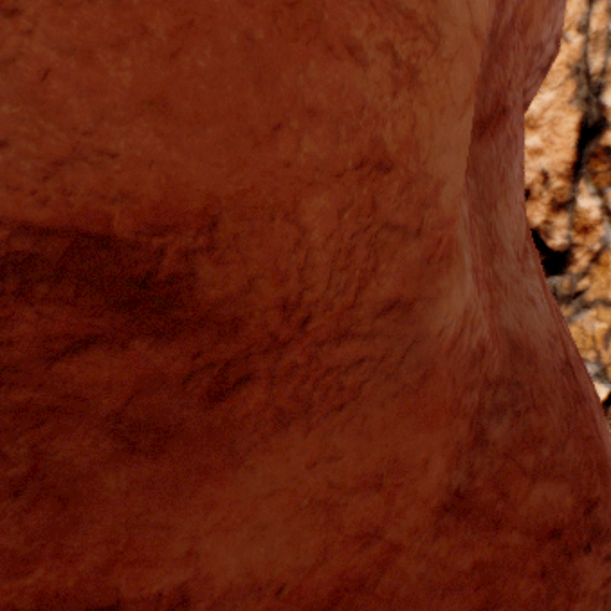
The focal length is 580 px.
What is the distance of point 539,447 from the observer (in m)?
2.83

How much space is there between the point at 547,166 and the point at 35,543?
20.5 metres

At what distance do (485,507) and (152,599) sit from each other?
161cm

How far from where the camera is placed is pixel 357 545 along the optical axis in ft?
6.66

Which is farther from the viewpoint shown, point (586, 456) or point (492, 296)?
point (586, 456)

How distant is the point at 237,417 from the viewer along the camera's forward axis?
5.25ft

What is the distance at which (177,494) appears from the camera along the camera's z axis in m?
1.56

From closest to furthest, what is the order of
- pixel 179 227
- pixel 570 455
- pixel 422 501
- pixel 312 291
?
1. pixel 179 227
2. pixel 312 291
3. pixel 422 501
4. pixel 570 455

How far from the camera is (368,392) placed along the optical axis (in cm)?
186

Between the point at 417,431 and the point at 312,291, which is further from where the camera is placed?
the point at 417,431

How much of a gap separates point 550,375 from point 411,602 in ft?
4.73

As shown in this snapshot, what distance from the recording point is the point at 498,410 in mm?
2636

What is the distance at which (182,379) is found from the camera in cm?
148

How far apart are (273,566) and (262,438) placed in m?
0.47

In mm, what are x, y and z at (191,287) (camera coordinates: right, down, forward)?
(-252, -35, 1396)

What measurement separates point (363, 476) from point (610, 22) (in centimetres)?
2061

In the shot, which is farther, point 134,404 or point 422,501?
point 422,501

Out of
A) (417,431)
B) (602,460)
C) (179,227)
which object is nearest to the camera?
(179,227)

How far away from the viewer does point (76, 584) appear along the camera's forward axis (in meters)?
1.41

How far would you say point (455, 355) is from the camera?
2094mm

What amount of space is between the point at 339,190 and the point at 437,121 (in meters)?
0.40

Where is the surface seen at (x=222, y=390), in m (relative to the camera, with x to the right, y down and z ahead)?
(-0.21, 0.23, 1.54)

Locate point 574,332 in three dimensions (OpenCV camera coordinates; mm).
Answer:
(9475, 968, 19107)
